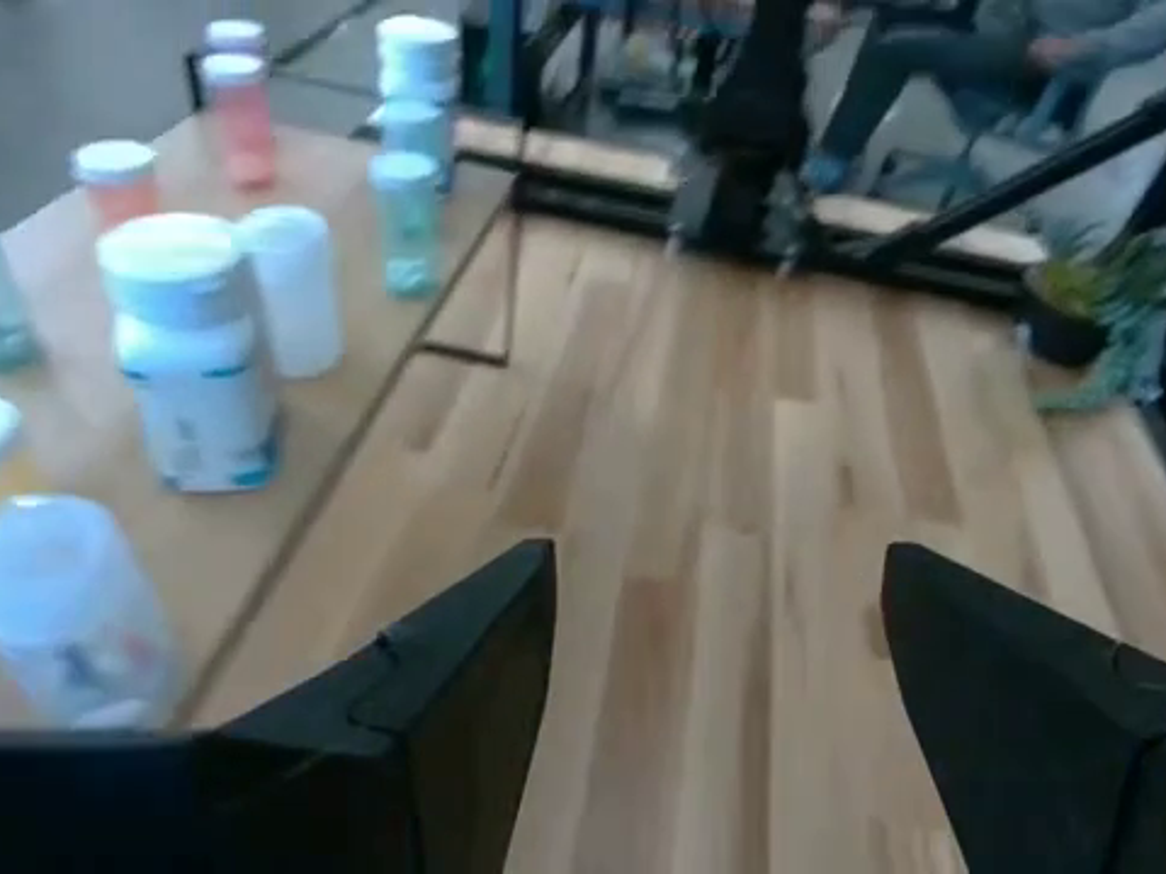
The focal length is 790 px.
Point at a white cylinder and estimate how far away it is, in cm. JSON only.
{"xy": [282, 231], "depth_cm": 28.4}
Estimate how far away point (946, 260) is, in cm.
75.8
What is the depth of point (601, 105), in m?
2.569
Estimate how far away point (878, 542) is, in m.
0.503
